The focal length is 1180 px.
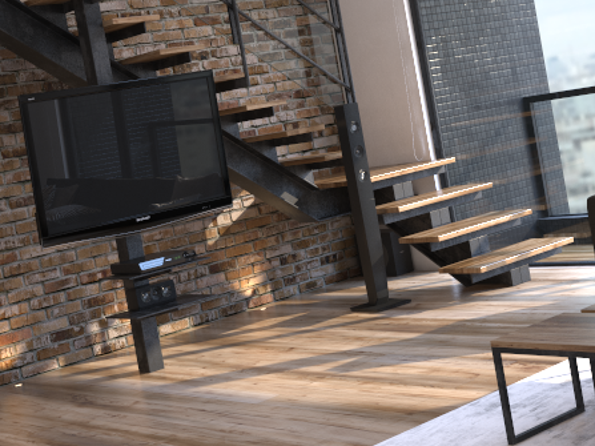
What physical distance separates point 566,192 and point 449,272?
1.01 m

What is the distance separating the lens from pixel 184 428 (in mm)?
4922

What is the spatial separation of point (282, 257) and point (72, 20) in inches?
84.5

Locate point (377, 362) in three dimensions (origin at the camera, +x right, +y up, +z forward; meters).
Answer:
(0.37, -0.64, 5.54)

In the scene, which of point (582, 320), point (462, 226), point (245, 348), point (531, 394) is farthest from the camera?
point (462, 226)

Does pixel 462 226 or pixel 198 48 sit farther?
pixel 462 226

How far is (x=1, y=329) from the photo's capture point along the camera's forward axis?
256 inches

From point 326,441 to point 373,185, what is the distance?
3147 mm

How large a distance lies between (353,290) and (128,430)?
297 cm

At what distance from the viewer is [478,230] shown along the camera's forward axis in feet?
23.5

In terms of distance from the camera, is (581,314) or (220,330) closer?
(581,314)

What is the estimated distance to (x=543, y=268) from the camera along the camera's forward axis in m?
7.40

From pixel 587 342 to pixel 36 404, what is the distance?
312 cm

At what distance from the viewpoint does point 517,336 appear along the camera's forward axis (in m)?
3.96

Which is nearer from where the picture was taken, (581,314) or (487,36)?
(581,314)

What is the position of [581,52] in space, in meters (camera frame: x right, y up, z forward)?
(1.65, 1.00, 6.99)

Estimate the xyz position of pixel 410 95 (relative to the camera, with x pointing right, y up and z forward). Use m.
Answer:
(0.75, 0.85, 7.91)

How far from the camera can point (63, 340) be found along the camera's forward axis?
6752 mm

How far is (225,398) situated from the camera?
5.32m

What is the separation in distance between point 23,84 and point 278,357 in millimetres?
2167

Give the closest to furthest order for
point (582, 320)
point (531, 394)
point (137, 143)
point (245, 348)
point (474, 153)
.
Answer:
1. point (582, 320)
2. point (531, 394)
3. point (137, 143)
4. point (245, 348)
5. point (474, 153)

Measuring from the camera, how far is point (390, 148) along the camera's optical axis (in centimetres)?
813

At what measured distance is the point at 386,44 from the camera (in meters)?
7.97
